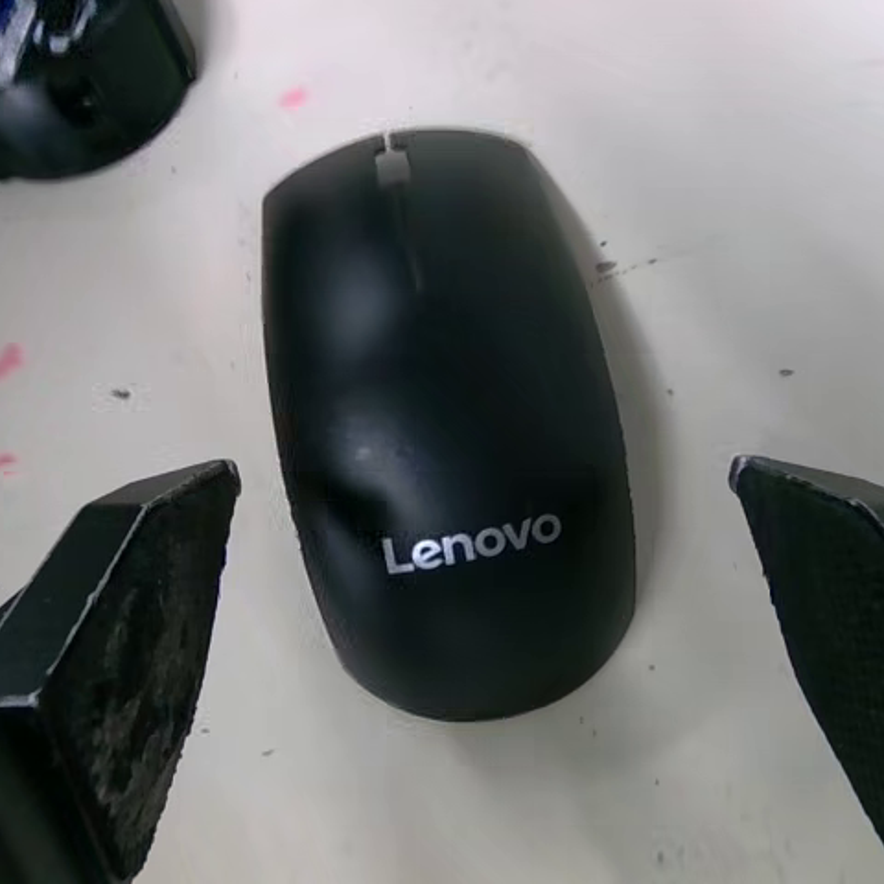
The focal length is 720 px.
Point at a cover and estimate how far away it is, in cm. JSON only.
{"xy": [446, 415], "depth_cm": 11.7}
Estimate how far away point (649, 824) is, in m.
0.116
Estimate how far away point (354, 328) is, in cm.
12.6
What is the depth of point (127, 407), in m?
0.151
